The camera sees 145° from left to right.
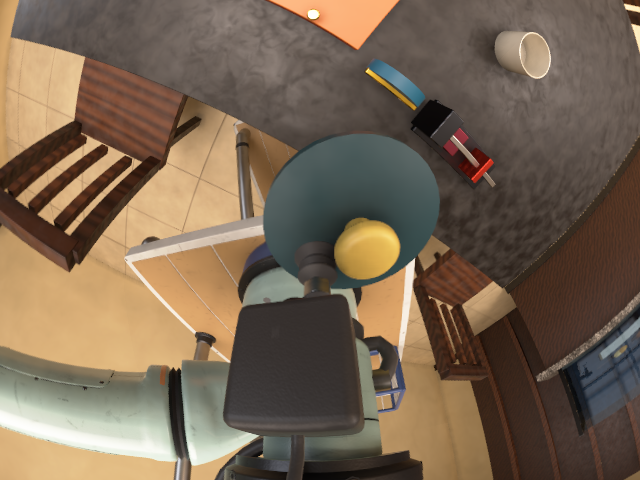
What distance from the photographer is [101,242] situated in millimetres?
1547

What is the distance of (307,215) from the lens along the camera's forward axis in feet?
0.39

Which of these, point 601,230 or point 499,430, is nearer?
point 601,230

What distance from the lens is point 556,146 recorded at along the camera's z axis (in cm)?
41.9

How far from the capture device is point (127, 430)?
109mm

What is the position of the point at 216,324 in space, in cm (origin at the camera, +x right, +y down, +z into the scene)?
(-21.1, 17.2, 46.4)

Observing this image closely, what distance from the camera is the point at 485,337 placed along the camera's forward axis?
2.67m

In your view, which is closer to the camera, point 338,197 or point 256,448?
point 256,448

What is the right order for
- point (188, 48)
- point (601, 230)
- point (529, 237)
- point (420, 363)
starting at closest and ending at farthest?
point (188, 48) → point (529, 237) → point (601, 230) → point (420, 363)

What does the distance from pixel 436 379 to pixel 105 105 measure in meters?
4.55

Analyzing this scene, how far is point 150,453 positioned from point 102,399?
0.06 m

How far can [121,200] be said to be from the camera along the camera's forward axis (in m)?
0.55

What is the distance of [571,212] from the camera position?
559mm

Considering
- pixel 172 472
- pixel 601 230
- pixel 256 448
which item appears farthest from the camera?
pixel 601 230

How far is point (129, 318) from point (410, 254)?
2.27 m

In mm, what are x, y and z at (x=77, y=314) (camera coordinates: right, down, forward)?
(-1937, 595, 1283)

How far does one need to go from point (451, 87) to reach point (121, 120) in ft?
3.24

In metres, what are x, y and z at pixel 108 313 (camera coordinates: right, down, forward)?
(-1.730, 0.601, 1.488)

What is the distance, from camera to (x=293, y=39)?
319 mm

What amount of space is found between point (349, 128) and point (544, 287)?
254.8 cm

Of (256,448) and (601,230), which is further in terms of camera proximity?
(601,230)

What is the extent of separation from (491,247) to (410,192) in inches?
28.11

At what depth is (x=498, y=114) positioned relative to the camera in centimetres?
39.1
